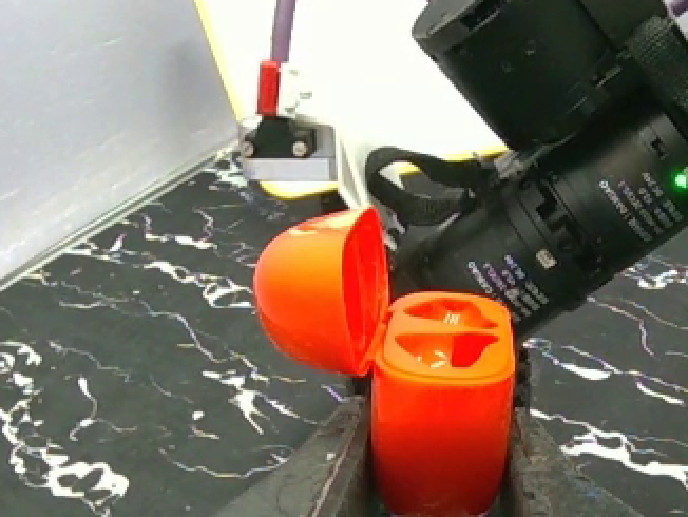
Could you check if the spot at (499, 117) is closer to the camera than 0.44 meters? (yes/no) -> Yes
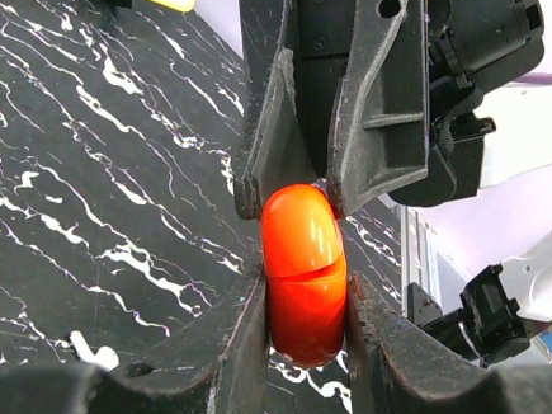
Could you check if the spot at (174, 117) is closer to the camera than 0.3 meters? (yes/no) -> No
